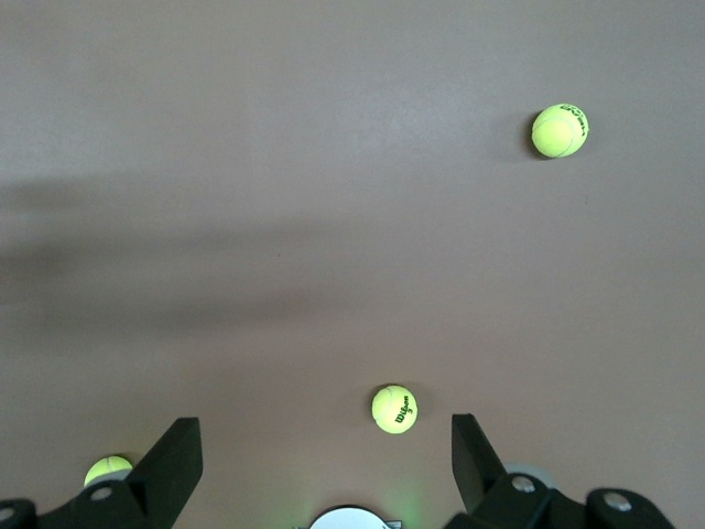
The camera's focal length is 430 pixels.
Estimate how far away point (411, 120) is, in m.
0.568
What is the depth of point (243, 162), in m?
0.579
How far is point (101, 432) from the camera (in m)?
0.676
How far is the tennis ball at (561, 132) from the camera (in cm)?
53.1
